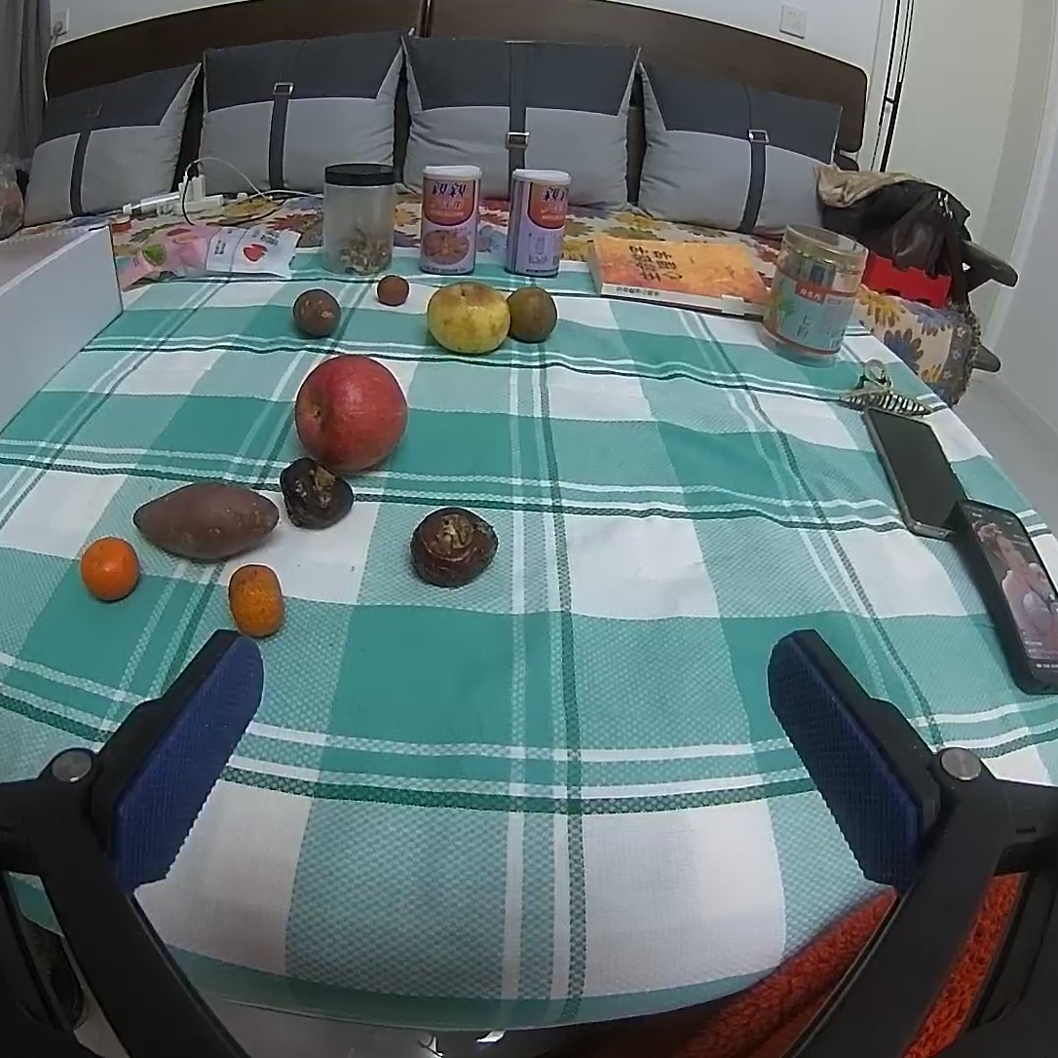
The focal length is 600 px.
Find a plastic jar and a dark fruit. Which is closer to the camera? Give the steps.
Plastic jar: pixel (358, 194), depth ~ 59.1 cm
Dark fruit: pixel (451, 546), depth ~ 28.2 cm
Depths: 28.2 < 59.1
Closer to the camera: dark fruit
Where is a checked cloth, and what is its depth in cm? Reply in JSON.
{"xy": [527, 796], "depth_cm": 20.2}
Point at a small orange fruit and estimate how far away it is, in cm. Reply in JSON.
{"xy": [110, 567], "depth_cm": 24.3}
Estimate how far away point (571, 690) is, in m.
0.244
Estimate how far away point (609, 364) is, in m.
0.497
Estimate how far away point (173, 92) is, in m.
1.217
